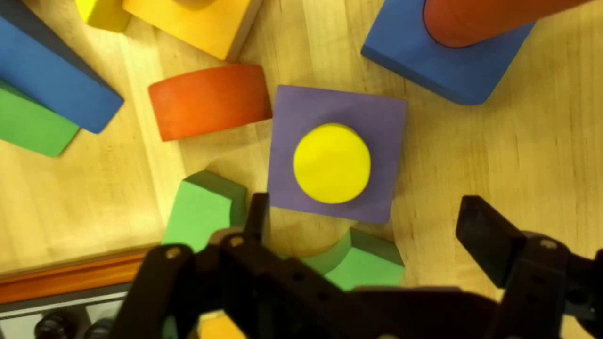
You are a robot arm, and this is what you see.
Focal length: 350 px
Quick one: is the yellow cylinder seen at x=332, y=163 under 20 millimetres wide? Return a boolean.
false
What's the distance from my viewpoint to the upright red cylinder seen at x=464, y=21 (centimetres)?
14.4 centimetres
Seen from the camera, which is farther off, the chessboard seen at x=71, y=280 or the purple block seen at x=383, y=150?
the chessboard
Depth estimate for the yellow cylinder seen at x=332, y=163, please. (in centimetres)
16.8 centimetres
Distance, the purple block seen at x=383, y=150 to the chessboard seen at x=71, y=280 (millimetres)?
259 millimetres
